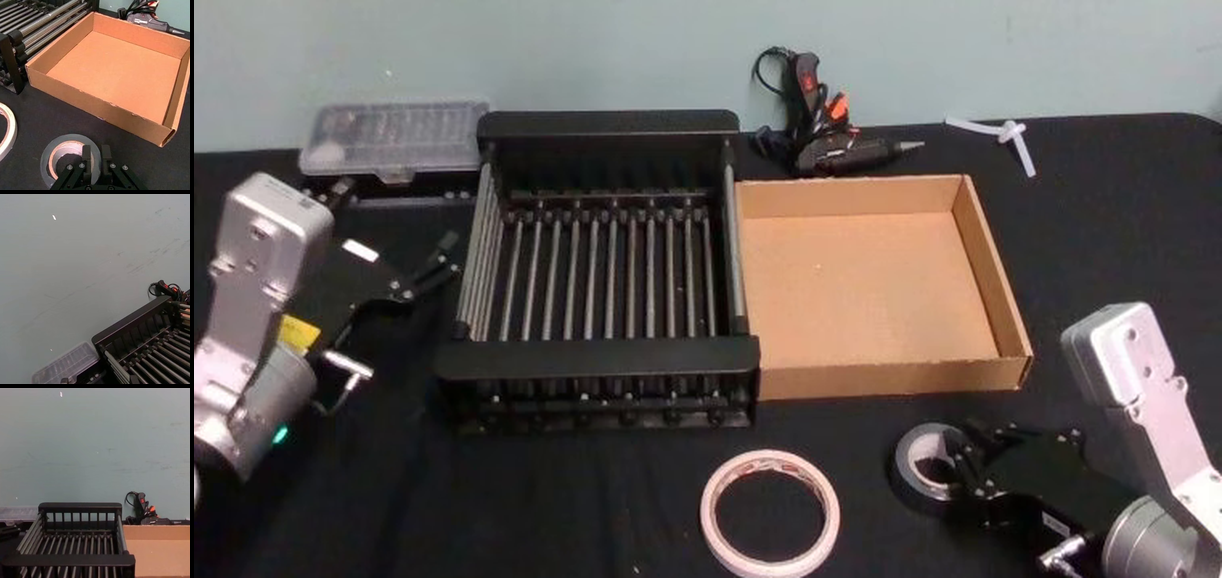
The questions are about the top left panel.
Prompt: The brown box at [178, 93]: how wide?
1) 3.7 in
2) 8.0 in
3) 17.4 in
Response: 2)

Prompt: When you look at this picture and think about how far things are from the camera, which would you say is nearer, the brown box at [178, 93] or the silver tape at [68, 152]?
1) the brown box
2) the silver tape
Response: 2)

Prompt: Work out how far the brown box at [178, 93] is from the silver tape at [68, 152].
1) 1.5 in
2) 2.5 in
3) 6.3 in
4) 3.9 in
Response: 3)

